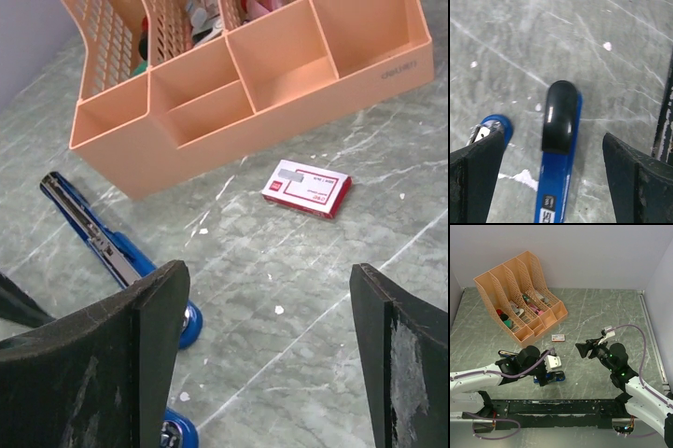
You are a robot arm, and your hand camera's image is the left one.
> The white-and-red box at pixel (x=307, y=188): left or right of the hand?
right
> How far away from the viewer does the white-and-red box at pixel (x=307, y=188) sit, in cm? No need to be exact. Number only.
34
